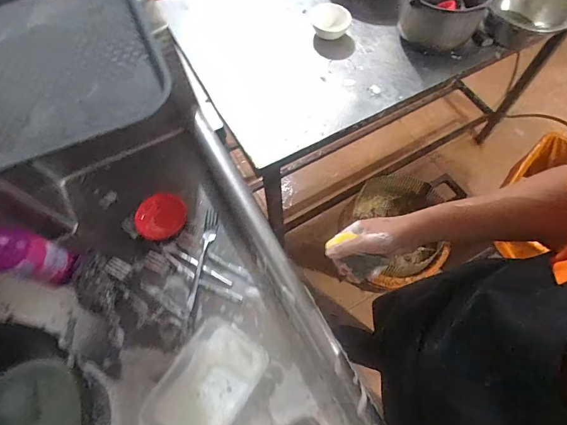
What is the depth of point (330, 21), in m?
0.903
